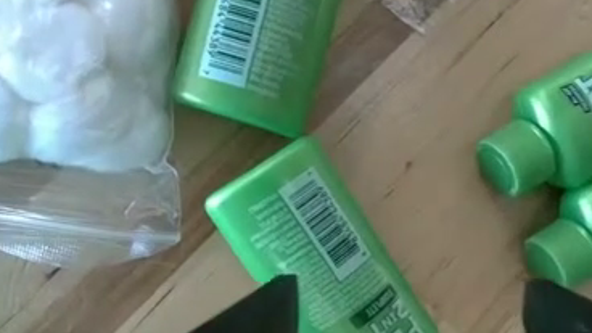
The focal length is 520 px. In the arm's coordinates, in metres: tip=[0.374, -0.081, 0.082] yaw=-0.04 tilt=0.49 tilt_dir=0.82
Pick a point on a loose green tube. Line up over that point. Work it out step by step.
Loose green tube: at (325, 290)
Going straight down, the gripper lands at: (349, 284)
Gap right in the picture ≈ -0.007 m
Gap up in the picture ≈ -0.001 m
Picture right, in the arm's axes = (cos(yaw), sin(yaw)) = (cos(-0.04), sin(-0.04)) = (0.999, -0.040)
Picture up, in the arm's axes = (-sin(yaw), cos(yaw)) = (0.040, 0.999)
Move = gap right × picture right + gap up × picture up = -0.007 × (0.999, -0.040) + (-0.001) × (0.040, 0.999) = (-0.007, -0.001) m
Goal = tip + move = (0.374, -0.081) + (-0.007, -0.001) = (0.367, -0.082) m
Length of the move = √((-0.007)² + (-0.001)²) = 0.007 m
Already lined up (within 0.02 m)? 0.007 < 0.02, so yes
